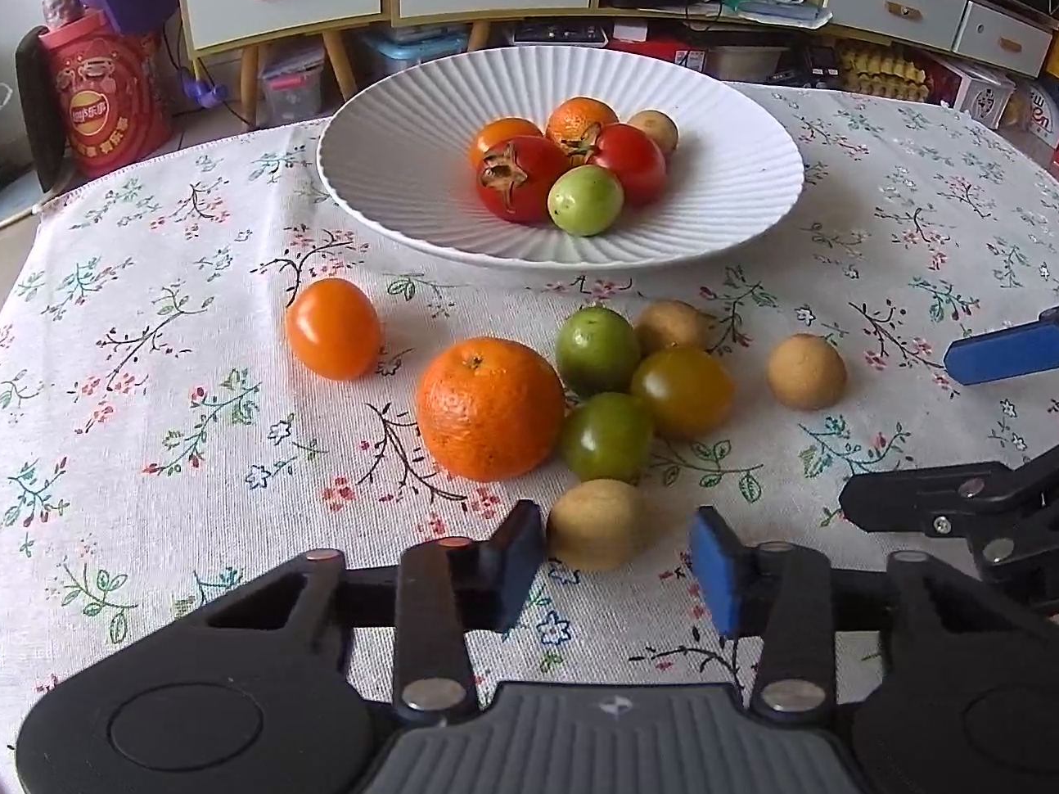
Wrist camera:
<question>Wider than 9 cm? I mean the tangerine located at (490, 402).</question>
<answer>No.</answer>
<question>Is it the white ribbed bowl located at (394, 165) or the orange tomato located at (331, 324) that's farther from the camera?</question>
<answer>The white ribbed bowl.</answer>
<question>Compute the norm of the vector from the orange tomato located at (331, 324) to the tangerine located at (490, 402).</question>
<answer>6.8 cm.</answer>
<question>How far does the cloth located at (158, 450) lie from the point of view of this shot?</question>
<answer>16.1 cm.</answer>
<question>What is the Euclidean distance between the white ribbed bowl located at (394, 165) and the cloth located at (158, 450)?</question>
<answer>14.7 cm.</answer>
